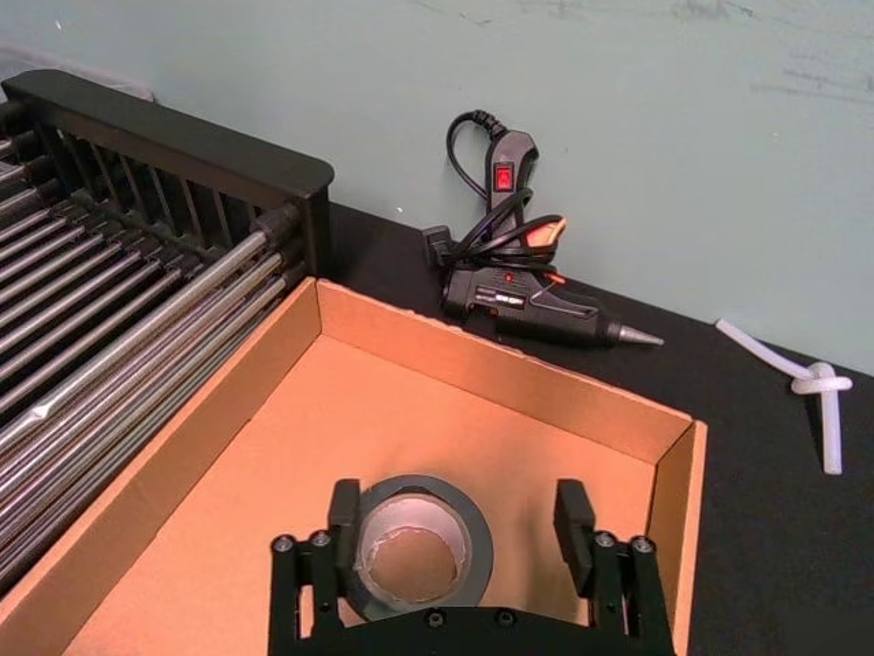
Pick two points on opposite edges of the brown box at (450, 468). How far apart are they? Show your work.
True size ≈ 22.3 cm
Endpoints: (127, 468), (702, 468)
Size in the image = 702 - 127 = 575 px
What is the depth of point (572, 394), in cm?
25.4
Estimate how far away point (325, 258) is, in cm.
28.1
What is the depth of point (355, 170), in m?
0.370
